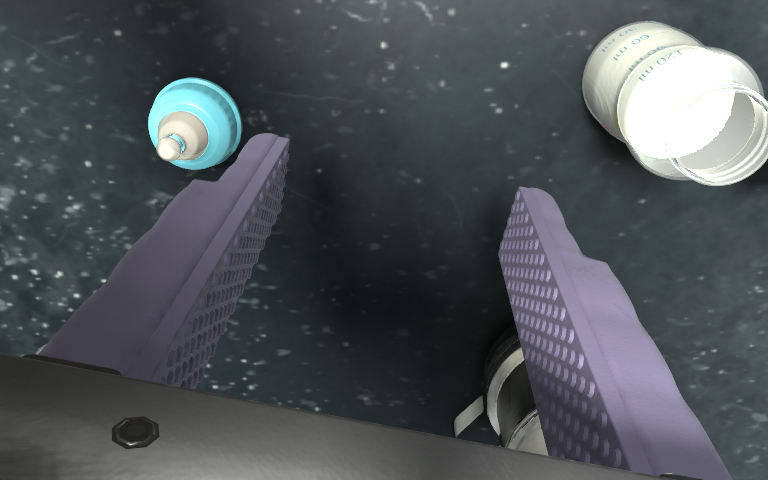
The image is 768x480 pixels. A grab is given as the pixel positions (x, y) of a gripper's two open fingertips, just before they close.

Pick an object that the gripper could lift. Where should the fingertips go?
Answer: [[146, 84], [233, 173]]

